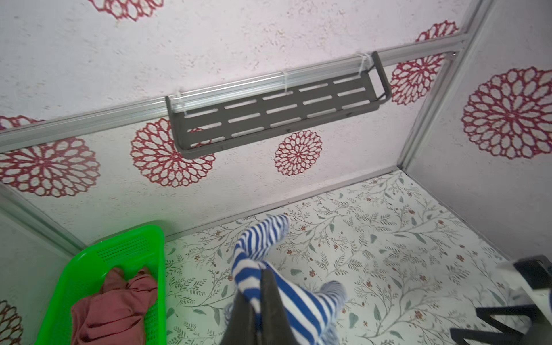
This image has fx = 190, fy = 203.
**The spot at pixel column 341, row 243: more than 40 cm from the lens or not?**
yes

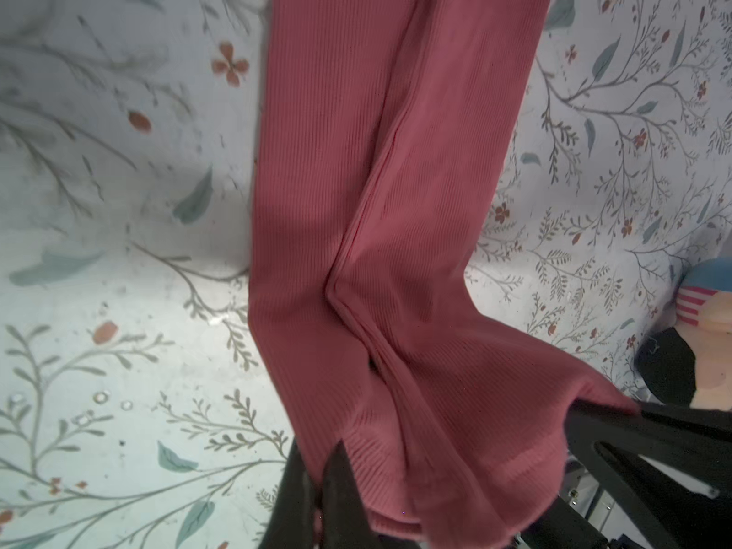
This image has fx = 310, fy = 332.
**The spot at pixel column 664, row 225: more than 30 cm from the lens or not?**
yes

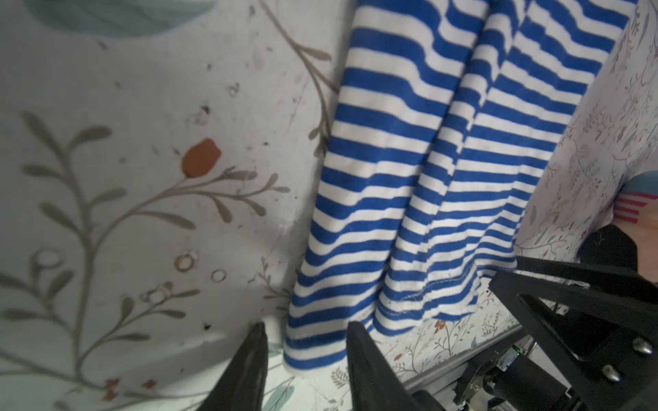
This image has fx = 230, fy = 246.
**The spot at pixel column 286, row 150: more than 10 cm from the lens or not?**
no

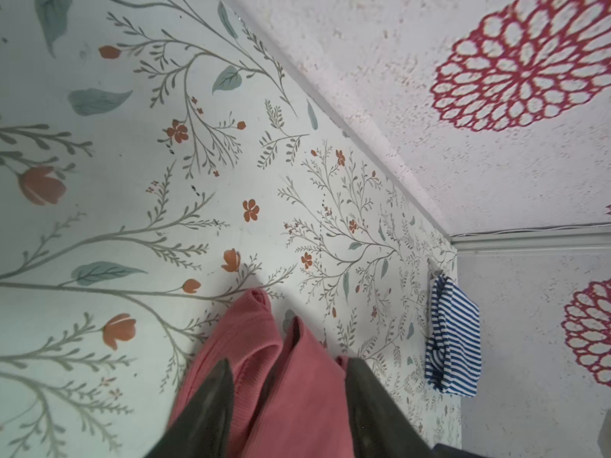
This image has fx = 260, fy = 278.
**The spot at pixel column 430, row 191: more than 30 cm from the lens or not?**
yes

